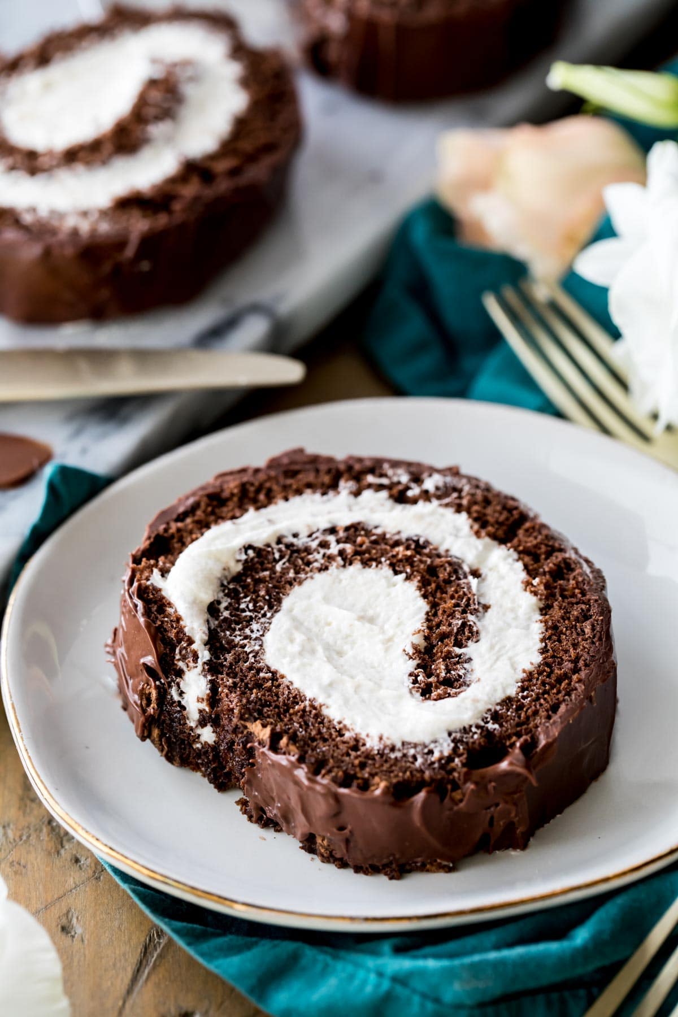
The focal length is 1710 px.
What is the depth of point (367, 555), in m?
0.32
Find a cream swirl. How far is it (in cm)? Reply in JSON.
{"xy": [355, 599], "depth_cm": 31.6}
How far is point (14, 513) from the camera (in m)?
0.36
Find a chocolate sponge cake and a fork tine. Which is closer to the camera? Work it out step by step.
Chocolate sponge cake: at (370, 658), depth ≈ 30.4 cm
Fork tine: at (572, 373), depth ≈ 38.5 cm
Comparison: 30.4 < 38.5
Answer: chocolate sponge cake
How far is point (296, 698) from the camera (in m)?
0.30
